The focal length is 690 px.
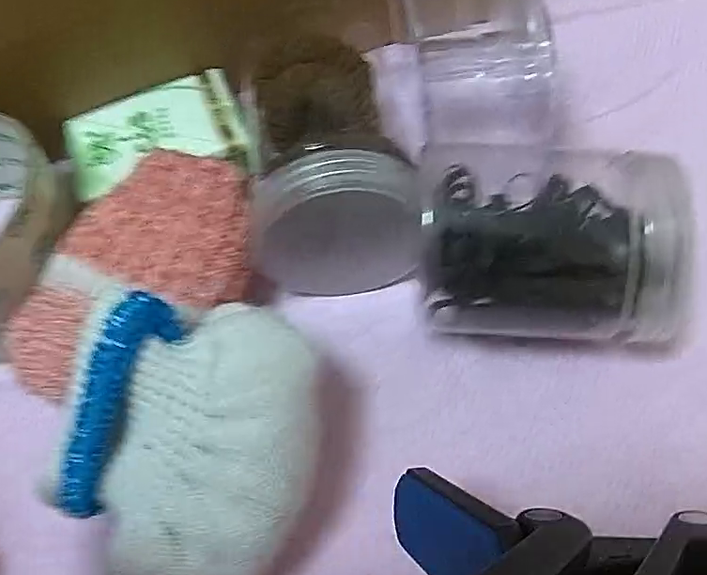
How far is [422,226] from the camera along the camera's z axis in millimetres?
181

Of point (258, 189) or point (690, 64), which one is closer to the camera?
point (258, 189)

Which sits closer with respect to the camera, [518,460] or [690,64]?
[518,460]

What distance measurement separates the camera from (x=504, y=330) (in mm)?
190

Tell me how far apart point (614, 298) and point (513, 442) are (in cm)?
4.8

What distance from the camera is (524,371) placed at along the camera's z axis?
201 millimetres

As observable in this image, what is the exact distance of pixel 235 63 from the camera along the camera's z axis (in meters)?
0.255

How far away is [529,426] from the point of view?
192mm

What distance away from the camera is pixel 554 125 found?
24.9cm

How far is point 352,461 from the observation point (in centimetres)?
19.0

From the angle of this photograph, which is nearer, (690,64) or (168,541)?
(168,541)

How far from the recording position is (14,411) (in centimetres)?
20.4

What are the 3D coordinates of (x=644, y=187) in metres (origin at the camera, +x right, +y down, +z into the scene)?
(0.079, -0.026, 0.174)

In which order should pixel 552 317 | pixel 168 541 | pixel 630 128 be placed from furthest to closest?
pixel 630 128 > pixel 552 317 > pixel 168 541

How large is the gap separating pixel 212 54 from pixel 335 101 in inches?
2.36

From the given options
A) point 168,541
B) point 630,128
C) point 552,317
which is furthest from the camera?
point 630,128

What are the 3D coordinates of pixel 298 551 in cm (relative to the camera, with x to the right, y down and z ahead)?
(-1.2, 7.0, 17.8)

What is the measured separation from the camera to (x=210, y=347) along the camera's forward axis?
156 millimetres

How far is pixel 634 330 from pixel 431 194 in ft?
0.220

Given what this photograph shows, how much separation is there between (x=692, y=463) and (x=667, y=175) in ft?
0.261

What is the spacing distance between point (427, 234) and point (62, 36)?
0.141 meters

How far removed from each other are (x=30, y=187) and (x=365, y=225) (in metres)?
0.102

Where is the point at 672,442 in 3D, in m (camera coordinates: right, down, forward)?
(0.095, 0.043, 0.186)
